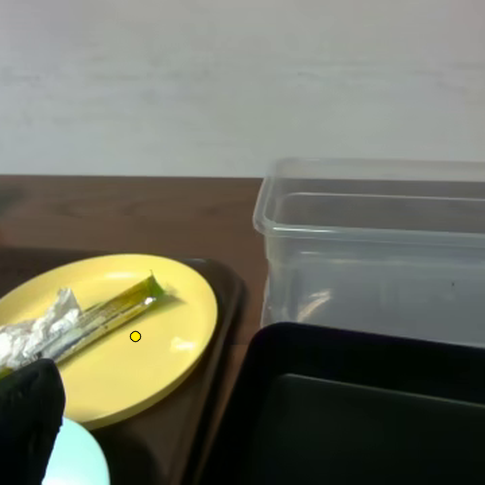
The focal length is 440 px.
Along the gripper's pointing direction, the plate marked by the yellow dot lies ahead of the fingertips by 20.8 cm.
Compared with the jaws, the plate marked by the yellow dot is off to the left.
